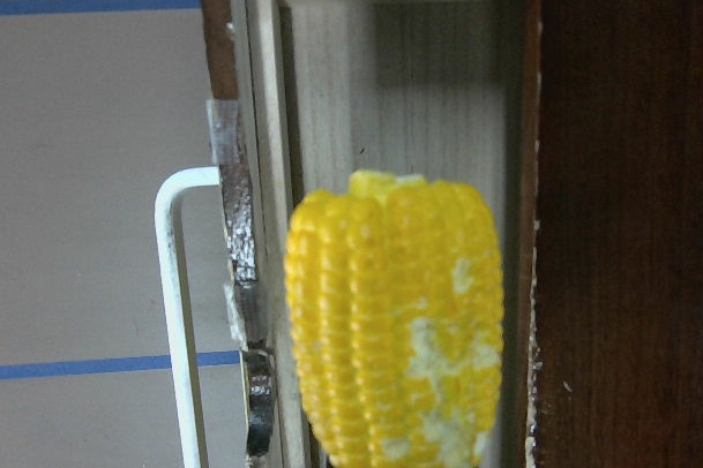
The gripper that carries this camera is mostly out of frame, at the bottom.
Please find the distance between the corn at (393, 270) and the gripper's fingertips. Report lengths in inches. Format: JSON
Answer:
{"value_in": 3.1}
